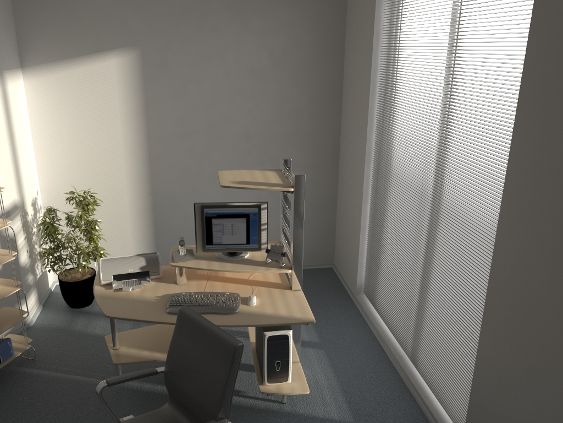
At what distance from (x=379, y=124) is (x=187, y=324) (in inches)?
99.6

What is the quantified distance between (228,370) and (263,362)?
109cm

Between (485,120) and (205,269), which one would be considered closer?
(485,120)

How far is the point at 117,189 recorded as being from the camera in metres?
4.86

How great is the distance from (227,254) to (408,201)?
1.40 metres

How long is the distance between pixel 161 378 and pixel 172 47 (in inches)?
114

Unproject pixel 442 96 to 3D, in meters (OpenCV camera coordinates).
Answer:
(1.01, -0.73, 3.07)

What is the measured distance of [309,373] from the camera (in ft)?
12.2

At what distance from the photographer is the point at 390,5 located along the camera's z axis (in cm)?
381

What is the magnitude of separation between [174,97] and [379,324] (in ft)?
9.30

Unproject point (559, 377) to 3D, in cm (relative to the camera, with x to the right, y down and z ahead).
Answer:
(117, 70, 206)

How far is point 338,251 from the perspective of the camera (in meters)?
5.34

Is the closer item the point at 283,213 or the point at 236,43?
the point at 283,213

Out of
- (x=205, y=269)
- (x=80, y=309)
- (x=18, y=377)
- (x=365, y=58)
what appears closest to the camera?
(x=205, y=269)

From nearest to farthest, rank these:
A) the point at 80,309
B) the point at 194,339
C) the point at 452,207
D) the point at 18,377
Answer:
the point at 194,339 < the point at 452,207 < the point at 18,377 < the point at 80,309

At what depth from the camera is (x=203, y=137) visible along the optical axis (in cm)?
484

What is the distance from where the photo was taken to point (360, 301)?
467cm

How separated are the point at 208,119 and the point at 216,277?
1846 mm

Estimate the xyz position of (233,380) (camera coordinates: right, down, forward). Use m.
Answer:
(-0.22, 0.79, 2.27)

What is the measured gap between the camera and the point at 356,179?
15.1ft

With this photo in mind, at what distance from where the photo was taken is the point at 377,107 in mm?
4175

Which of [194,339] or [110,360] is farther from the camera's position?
[110,360]

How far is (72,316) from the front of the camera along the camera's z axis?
4448 mm
